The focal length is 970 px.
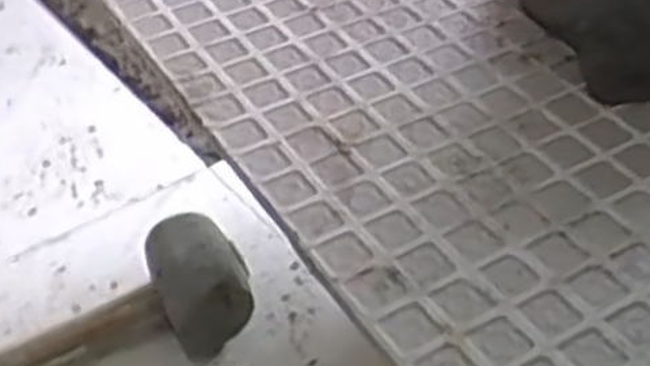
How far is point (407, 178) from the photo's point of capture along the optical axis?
50.7 cm

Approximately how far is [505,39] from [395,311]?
233mm

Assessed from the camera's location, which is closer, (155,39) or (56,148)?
(155,39)

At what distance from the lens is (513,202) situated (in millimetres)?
485

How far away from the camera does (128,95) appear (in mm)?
1169

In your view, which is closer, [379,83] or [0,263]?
[379,83]

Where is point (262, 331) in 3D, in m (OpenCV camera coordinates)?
(-0.055, 0.132, 0.883)

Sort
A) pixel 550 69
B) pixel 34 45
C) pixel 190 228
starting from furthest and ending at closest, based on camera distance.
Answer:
pixel 34 45 > pixel 190 228 > pixel 550 69

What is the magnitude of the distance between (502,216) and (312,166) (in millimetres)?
107

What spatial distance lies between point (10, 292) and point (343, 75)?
493 mm

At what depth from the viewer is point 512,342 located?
419 millimetres

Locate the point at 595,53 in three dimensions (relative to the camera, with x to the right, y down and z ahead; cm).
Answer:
(15.9, -7.6, 55.8)

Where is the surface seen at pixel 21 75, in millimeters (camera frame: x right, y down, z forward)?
(-372, -133, 1213)

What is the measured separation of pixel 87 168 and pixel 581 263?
2.386 feet

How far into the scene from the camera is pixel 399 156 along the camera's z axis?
1.709ft

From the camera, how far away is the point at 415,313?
0.437 m

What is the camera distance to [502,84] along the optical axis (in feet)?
1.854

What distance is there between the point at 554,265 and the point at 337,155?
0.137 metres

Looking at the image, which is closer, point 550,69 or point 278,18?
point 550,69

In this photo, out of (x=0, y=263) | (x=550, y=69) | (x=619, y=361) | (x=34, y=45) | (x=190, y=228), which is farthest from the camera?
(x=34, y=45)

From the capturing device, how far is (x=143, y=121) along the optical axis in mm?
1122

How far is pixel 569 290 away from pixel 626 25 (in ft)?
0.655

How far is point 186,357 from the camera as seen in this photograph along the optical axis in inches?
34.49
